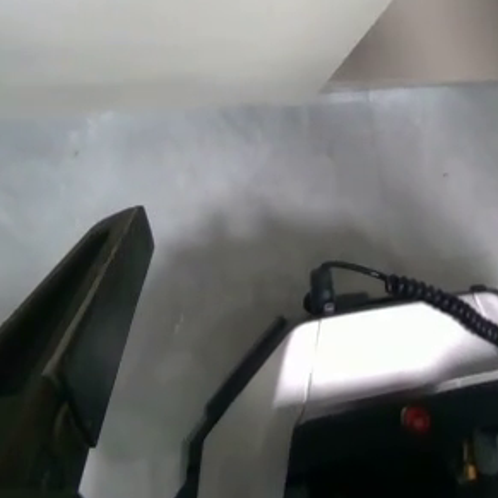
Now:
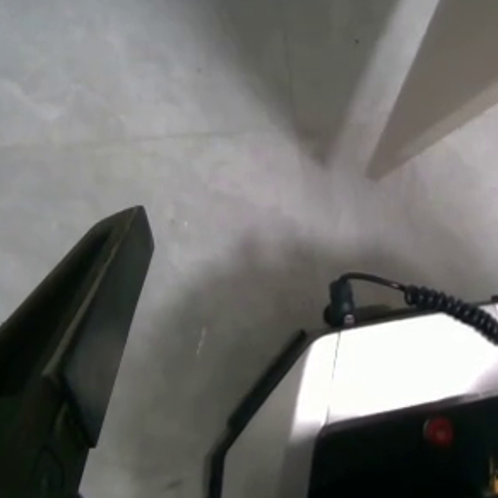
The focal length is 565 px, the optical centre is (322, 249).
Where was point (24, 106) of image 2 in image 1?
hidden
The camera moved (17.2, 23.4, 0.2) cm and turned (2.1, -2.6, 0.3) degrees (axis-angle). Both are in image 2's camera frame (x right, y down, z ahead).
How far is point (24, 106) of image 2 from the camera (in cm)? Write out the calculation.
In image 1: hidden, so can't triangulate
Depth ~ 73.8 cm
